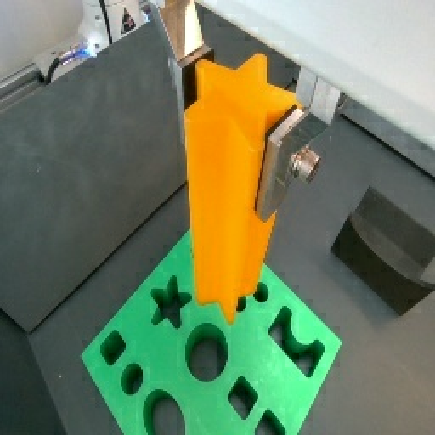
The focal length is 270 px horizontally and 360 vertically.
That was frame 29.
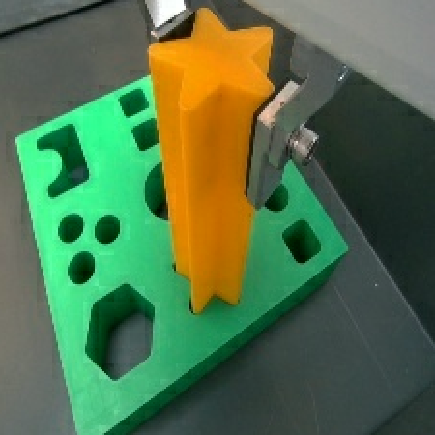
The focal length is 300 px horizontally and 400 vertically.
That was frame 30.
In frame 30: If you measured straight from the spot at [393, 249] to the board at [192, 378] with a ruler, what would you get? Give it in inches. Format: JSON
{"result_in": 8}
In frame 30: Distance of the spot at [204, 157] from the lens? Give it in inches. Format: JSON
{"result_in": 5}
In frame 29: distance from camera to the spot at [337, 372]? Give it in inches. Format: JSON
{"result_in": 14}
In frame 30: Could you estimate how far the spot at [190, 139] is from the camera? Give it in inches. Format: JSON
{"result_in": 5}
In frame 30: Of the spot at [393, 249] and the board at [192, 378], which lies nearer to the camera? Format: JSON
{"result": "board at [192, 378]"}
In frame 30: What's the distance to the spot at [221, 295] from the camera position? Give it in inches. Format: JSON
{"result_in": 9}
